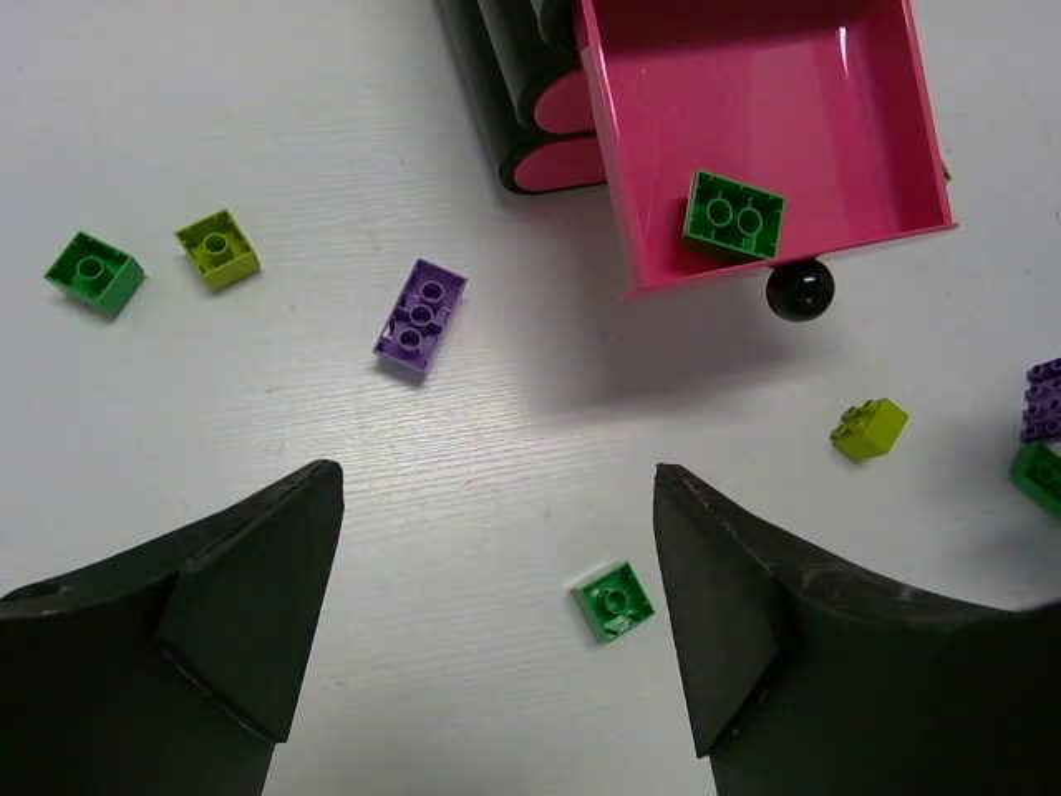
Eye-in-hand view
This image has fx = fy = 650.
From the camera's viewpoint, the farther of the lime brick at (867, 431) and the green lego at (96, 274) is the lime brick.
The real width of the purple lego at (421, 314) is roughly 0.03 meters.
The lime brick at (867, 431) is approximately 0.04 meters in width.
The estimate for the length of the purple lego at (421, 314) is 0.06 meters.
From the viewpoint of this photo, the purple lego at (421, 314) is 0.38 meters away.
